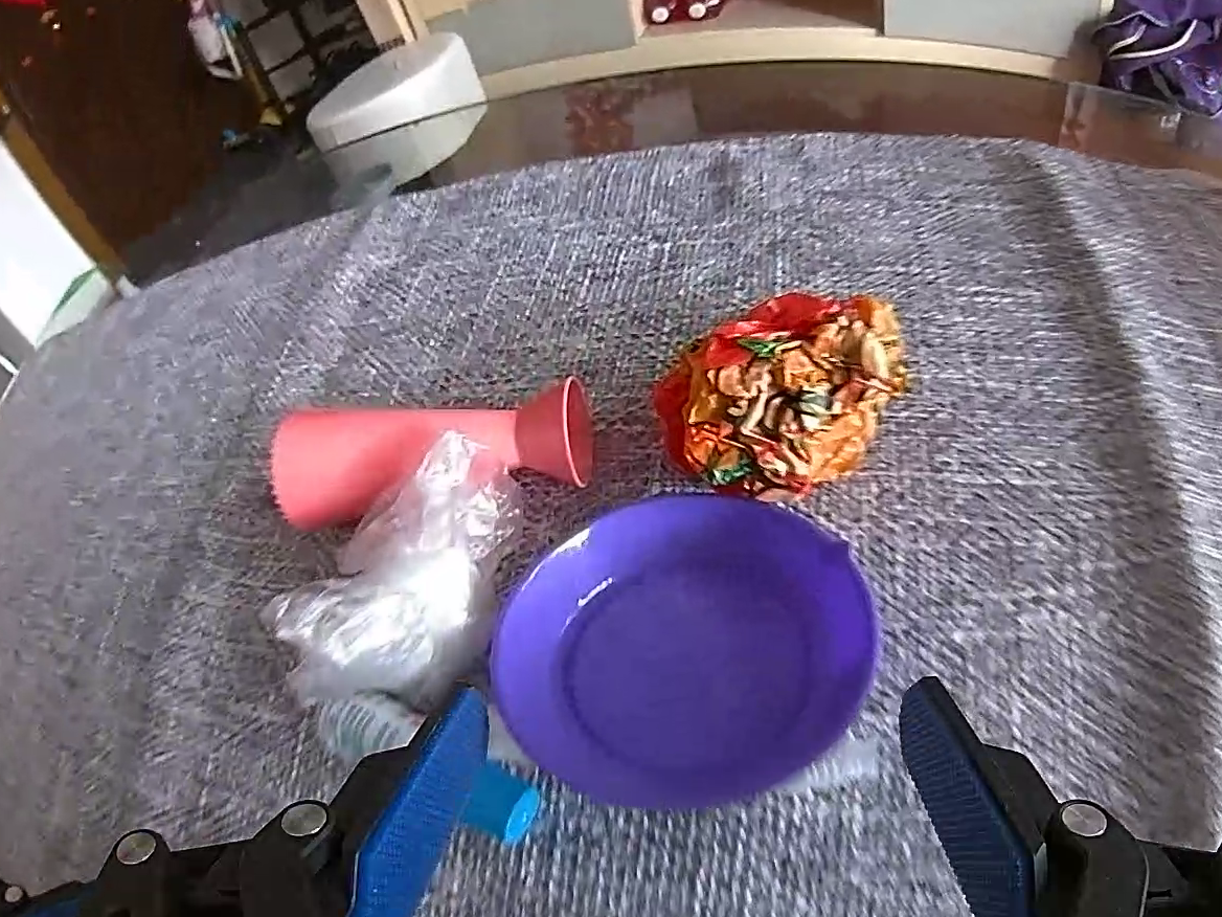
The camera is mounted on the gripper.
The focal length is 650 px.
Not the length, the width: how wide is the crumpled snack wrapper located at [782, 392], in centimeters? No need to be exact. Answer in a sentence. Edge to edge, the crumpled snack wrapper located at [782, 392] spans 4 cm.
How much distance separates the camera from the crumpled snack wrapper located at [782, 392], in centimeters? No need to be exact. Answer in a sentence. Looking through the camera, the crumpled snack wrapper located at [782, 392] is about 13 cm away.
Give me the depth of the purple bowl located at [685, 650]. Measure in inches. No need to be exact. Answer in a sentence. Seen from the camera, the purple bowl located at [685, 650] lies at a depth of 5 in.
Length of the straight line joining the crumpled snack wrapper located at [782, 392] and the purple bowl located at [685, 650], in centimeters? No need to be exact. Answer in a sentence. Between the crumpled snack wrapper located at [782, 392] and the purple bowl located at [685, 650], the distance is 6 cm.
